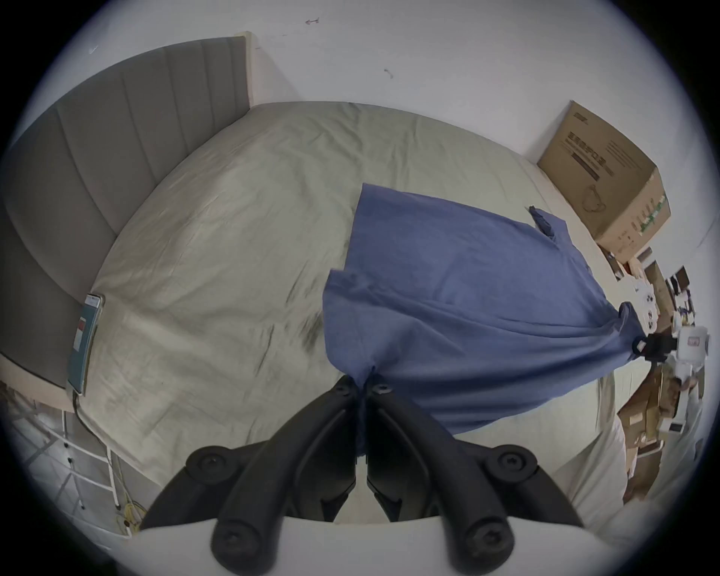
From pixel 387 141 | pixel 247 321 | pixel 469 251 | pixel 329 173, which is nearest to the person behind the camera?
pixel 247 321

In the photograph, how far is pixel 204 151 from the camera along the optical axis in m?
0.390

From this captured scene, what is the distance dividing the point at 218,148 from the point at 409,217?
52.4 centimetres

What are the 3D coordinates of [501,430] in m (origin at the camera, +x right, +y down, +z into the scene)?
(0.158, 0.159, 0.170)

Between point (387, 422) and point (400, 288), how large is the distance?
175 millimetres

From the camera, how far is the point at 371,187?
0.327 meters

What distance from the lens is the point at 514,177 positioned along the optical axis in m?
0.528

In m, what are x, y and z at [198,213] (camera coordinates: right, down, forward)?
(-0.267, -0.125, 0.271)

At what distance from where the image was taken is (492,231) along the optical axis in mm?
307

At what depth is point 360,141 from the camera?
1.439 feet

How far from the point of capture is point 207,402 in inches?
6.00

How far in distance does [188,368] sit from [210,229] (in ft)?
0.646

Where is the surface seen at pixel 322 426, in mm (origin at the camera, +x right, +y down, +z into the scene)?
(-14, 50, 66)

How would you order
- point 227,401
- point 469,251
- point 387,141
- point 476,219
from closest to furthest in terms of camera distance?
point 227,401, point 469,251, point 476,219, point 387,141

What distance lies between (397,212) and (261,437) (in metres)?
0.324

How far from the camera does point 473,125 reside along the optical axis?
0.721m

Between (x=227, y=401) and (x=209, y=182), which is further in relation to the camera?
(x=209, y=182)

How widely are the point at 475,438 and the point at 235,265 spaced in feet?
1.101

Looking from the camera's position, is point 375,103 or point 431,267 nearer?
point 431,267

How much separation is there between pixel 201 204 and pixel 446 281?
402mm

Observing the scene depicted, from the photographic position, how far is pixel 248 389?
168 millimetres

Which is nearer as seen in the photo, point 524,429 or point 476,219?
point 524,429

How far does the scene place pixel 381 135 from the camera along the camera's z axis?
482 millimetres
